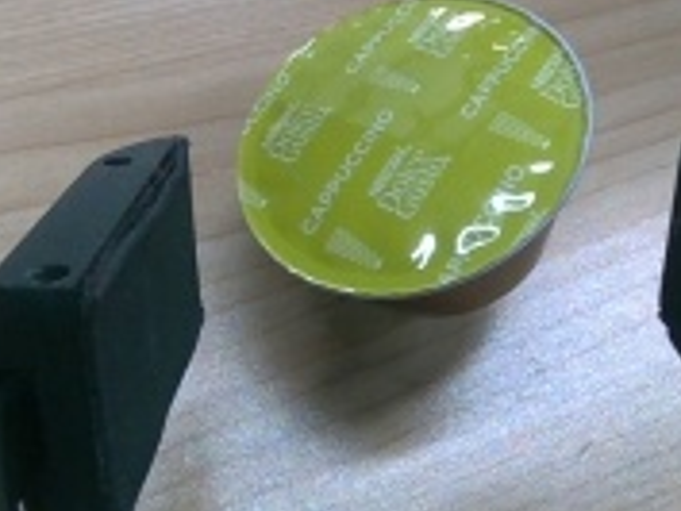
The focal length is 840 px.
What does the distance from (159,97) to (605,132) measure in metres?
0.092

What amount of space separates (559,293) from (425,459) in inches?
1.60

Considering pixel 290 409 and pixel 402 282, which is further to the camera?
pixel 290 409

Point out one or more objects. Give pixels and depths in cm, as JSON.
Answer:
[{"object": "capsule", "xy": [413, 144], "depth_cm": 11.8}]

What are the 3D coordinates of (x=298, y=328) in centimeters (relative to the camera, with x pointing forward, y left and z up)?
(14.2, 0.7, -1.2)

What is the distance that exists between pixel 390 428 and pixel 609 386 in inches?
1.55

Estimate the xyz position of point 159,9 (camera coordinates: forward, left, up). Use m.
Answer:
(0.176, 0.038, 0.052)

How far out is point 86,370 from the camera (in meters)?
0.075

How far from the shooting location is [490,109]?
4.63 inches

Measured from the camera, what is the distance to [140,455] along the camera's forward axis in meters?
0.086

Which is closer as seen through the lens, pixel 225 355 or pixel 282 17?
pixel 225 355

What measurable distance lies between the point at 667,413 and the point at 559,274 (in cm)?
3.0

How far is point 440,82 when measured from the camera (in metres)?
0.122

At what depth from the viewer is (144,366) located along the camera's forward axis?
8.8cm

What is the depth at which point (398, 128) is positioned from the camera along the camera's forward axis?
120 millimetres

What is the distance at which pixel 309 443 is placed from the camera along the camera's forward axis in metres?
0.132

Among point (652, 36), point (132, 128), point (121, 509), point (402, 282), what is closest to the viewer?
point (121, 509)

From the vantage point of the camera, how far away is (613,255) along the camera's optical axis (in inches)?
6.16
